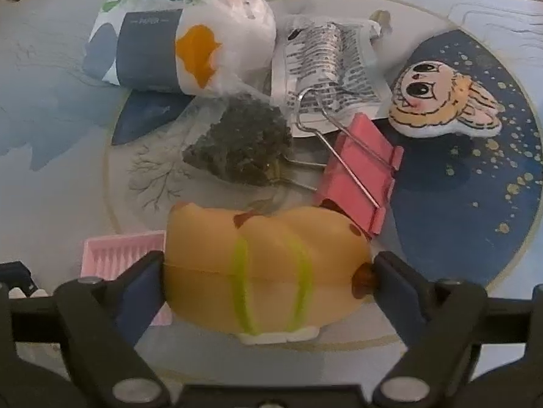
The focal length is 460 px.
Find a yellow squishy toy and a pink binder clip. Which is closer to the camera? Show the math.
Yellow squishy toy: pixel (264, 273), depth ≈ 11.9 cm
Pink binder clip: pixel (360, 169), depth ≈ 20.3 cm
Comparison: 11.9 < 20.3
Answer: yellow squishy toy
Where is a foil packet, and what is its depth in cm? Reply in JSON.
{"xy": [331, 62], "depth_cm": 25.3}
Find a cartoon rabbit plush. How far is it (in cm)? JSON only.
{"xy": [441, 104], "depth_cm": 20.9}
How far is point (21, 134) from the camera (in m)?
0.269
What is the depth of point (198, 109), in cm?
26.4
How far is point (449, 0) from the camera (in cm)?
30.9
